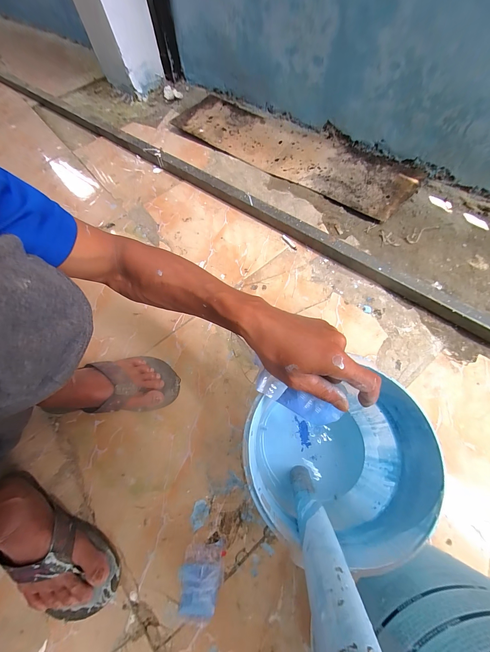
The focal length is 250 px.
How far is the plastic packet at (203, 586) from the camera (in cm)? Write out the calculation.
Endpoints: (202, 544), (200, 622)
Actual size ≈ 12.1 cm
Apparent size = sqrt((202 - 200)^2 + (622 - 544)^2) = 78 px
Distance from the camera = focal length * actual size / apparent size = 250 * 12.1 / 78 = 38.8 cm
